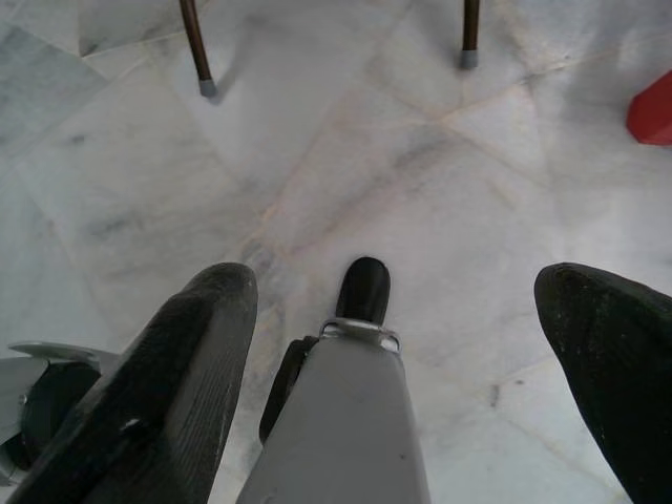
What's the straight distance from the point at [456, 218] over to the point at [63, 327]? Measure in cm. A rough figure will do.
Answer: ~70 cm
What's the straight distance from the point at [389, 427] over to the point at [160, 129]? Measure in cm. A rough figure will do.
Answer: ~67 cm
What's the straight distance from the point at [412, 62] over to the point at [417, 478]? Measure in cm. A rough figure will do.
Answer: ~62 cm
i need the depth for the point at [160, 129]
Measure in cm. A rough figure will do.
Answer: Somewhere near 71 cm.
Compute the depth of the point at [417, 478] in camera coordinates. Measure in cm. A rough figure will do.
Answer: Looks like 15 cm.
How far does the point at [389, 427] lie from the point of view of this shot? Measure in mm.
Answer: 181 mm from the camera.
